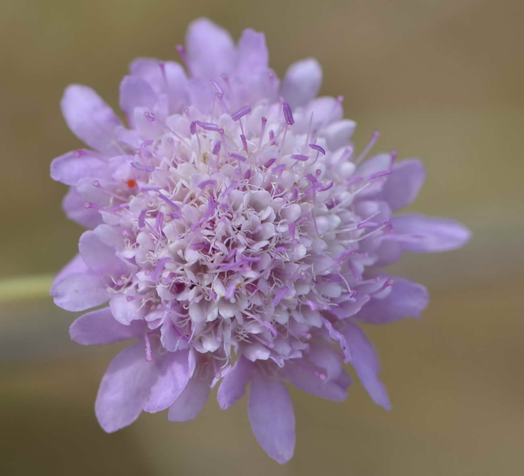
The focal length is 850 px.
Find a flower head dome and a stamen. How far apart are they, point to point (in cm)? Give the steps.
Flower head dome: pixel (233, 236), depth ~ 5.9 cm
Stamen: pixel (367, 147), depth ~ 6.8 cm
Gap in the image plane ~ 1.3 cm
Depth gap = 6.8 - 5.9 = 0.9 cm
Straight-line distance = sqrt(gap in the image plane**2 + depth gap**2) = sqrt(1.3**2 + 0.9**2) = 1.6 cm
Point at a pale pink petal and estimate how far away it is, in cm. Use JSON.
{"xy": [272, 417], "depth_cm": 6.2}
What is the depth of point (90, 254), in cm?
6.0
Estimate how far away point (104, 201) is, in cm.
6.3
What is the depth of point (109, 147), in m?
0.066
